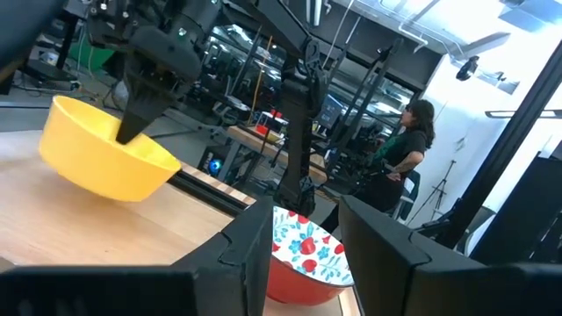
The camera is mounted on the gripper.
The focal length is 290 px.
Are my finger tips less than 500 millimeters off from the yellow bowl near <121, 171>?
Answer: yes
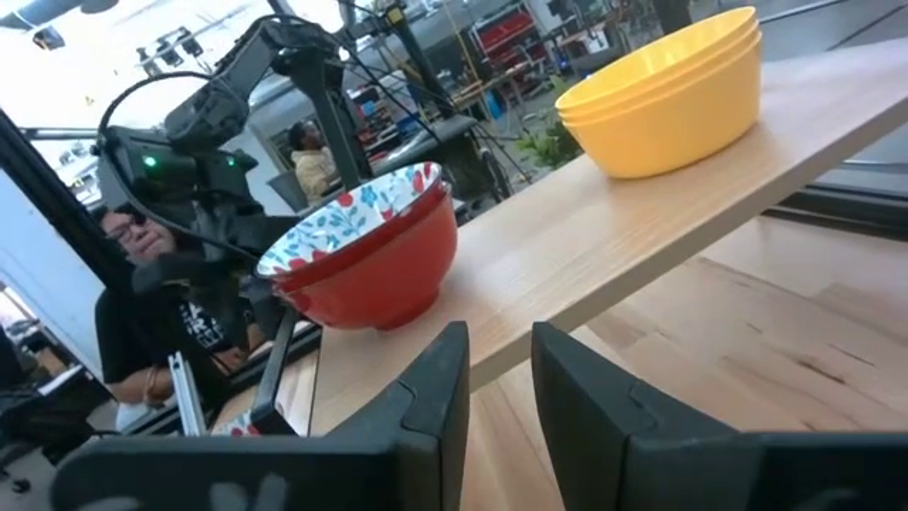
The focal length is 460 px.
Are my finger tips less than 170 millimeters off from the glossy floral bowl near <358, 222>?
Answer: no
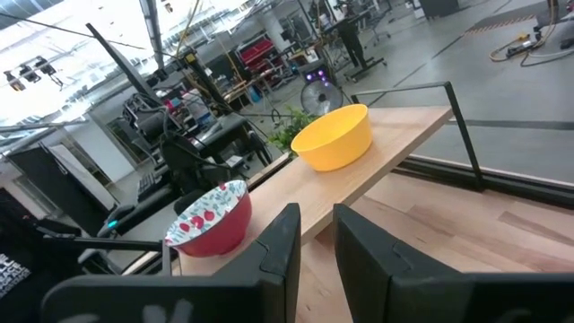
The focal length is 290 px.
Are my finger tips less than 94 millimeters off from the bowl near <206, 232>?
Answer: no
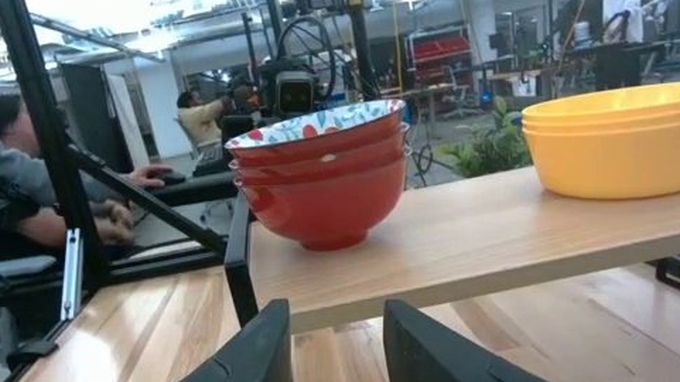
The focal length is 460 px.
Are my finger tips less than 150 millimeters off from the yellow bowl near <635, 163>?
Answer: no
